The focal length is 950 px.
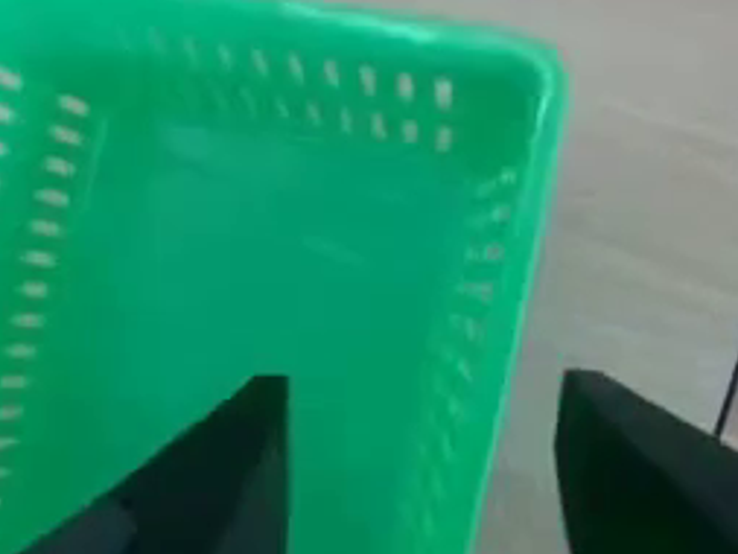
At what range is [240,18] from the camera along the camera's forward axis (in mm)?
161

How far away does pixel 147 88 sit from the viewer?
0.670ft

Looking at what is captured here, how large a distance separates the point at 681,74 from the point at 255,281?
108mm

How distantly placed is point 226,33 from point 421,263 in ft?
0.229

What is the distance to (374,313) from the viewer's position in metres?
0.213

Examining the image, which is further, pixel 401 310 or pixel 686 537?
pixel 401 310

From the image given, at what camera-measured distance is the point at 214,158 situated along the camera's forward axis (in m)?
0.215

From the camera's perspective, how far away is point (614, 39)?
219mm

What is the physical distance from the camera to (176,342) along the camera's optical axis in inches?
8.51

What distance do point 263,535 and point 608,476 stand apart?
0.033 metres

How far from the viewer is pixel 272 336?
0.215 m

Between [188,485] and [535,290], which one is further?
[535,290]

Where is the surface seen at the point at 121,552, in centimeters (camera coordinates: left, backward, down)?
(1.7, -6.3, 1.8)

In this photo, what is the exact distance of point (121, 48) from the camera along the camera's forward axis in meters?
0.185

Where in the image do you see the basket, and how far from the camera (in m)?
(193,278), 0.216 m

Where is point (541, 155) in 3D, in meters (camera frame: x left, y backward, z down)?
(-0.028, -0.156, -0.020)

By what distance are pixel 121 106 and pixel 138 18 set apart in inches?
1.89
